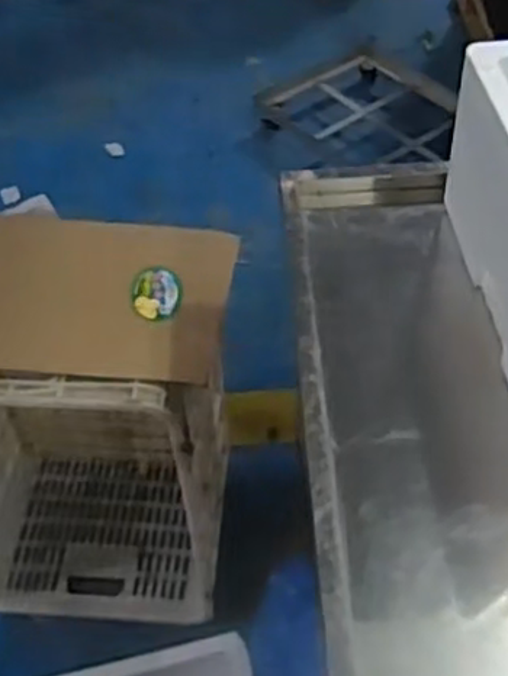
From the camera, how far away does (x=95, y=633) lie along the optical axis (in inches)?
61.31

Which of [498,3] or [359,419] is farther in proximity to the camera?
[498,3]

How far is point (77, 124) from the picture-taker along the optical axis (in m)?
2.458

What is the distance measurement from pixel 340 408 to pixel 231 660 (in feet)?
2.526

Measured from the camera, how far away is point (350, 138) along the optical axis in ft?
7.563

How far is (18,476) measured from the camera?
1.678 m

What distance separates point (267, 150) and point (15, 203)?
652 mm

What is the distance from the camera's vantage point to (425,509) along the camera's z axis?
2.345 ft

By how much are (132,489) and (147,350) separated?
1.832 ft

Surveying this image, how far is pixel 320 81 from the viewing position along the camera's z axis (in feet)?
7.842

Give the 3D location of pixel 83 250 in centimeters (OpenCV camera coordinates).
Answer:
(-24.5, -12.6, 129.6)

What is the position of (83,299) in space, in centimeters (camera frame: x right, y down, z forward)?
(-24.3, -5.5, 128.8)

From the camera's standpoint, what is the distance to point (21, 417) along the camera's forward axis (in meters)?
1.658

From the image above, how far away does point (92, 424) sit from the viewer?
5.530ft

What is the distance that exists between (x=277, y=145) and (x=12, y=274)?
1177 mm

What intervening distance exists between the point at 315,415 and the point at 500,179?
250mm

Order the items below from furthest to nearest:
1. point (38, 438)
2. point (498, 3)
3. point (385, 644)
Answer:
point (498, 3) > point (38, 438) > point (385, 644)

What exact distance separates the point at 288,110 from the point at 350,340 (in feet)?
5.479

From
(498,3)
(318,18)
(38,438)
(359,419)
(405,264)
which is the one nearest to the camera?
(359,419)

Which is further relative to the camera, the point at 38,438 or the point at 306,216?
the point at 38,438

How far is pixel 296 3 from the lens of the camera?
2776mm

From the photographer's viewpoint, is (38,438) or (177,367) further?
(38,438)

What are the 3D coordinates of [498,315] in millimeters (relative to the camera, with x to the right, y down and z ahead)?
(223, -21, 820)
